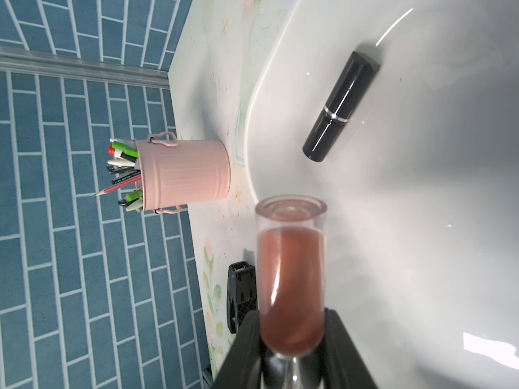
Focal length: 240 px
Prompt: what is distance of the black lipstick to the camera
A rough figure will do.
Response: 6in.

